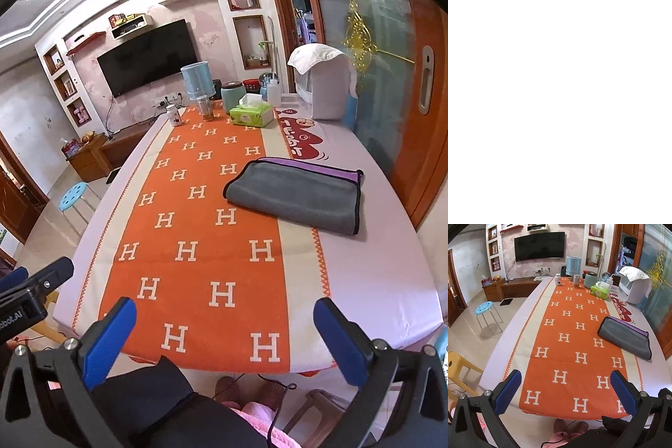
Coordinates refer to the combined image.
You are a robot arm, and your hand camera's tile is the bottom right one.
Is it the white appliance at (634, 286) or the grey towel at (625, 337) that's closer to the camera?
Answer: grey towel
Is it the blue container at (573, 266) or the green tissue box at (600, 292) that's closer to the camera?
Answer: green tissue box
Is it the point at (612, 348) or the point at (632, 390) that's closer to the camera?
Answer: point at (632, 390)
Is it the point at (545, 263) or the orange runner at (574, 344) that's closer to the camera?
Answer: orange runner at (574, 344)
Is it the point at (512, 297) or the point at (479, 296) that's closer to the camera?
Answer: point at (512, 297)
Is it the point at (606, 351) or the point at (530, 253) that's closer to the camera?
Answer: point at (606, 351)
